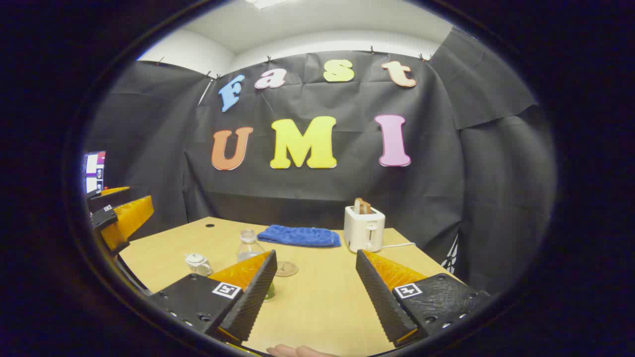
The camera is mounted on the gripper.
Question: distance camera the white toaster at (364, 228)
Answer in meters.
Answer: 0.495 m

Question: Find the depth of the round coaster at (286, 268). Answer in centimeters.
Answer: 41.1 cm

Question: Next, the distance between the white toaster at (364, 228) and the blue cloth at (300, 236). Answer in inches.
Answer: 11.2 in

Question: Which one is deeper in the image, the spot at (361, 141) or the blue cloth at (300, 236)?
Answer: the spot at (361, 141)

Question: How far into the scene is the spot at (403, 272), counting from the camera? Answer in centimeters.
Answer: 8.7 cm

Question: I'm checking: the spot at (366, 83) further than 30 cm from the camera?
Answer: yes

